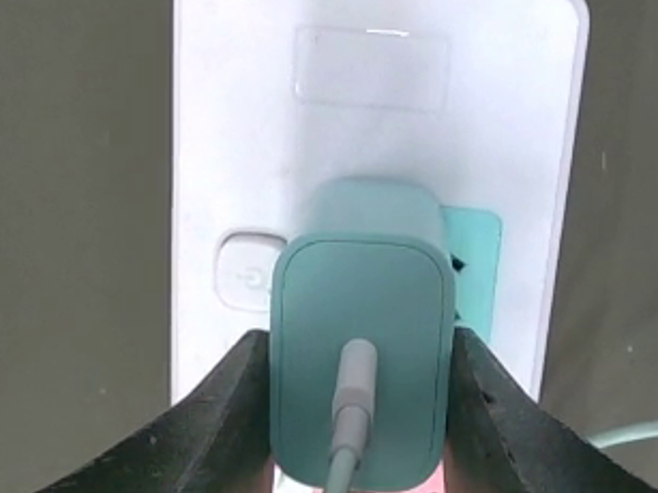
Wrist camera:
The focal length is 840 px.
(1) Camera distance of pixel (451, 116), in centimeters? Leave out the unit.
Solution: 15
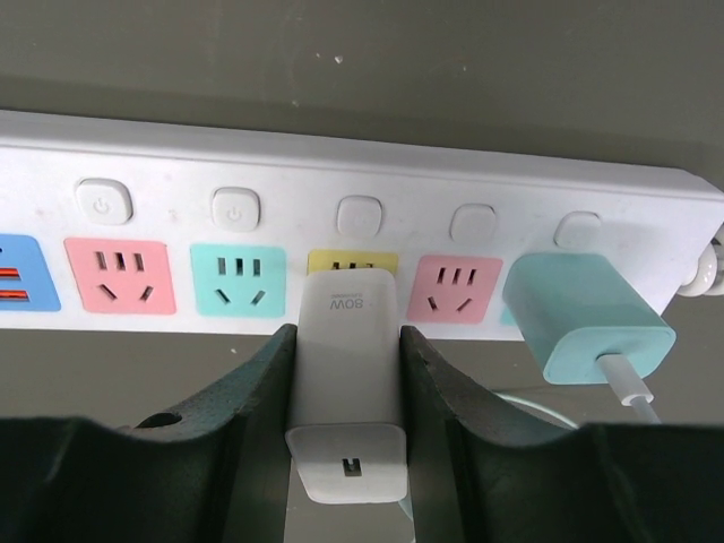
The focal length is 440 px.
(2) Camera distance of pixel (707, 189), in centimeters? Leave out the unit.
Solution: 17
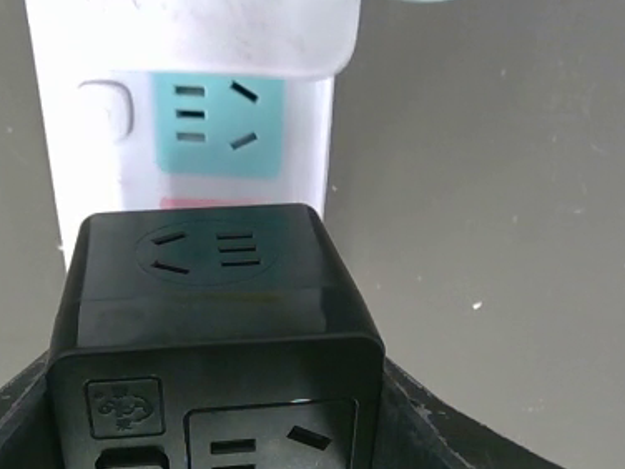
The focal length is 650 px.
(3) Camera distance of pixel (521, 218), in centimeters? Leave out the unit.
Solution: 22
